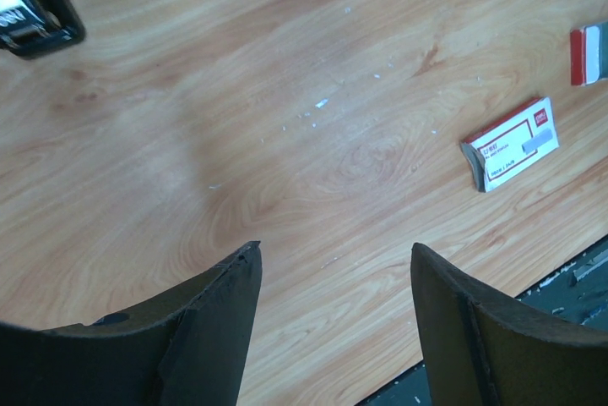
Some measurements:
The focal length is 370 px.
Relative to the jaws, the side-to-side position of the stapler @ (32, 27) is 0.123 metres left.
To center on the white printed box @ (502, 150), the arm must translate right.
The white printed box @ (502, 150) lies ahead of the gripper tips, along the gripper axis, by 0.106 metres.
